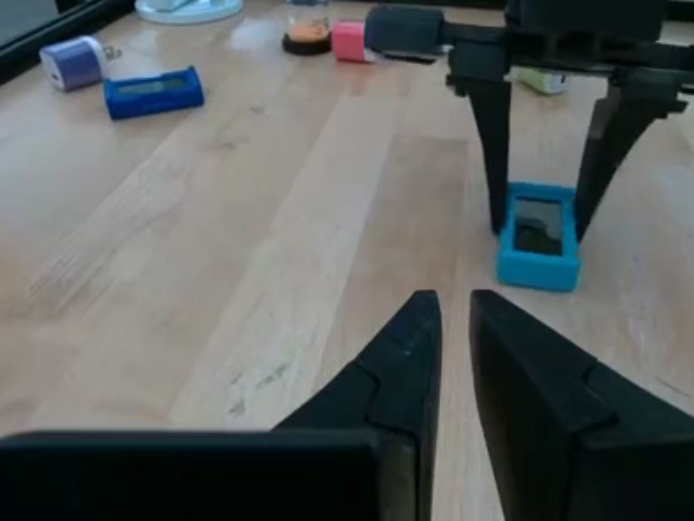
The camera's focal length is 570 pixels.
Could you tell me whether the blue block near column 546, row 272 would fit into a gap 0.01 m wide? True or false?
False
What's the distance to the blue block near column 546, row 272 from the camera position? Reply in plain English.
0.25 m from the camera.
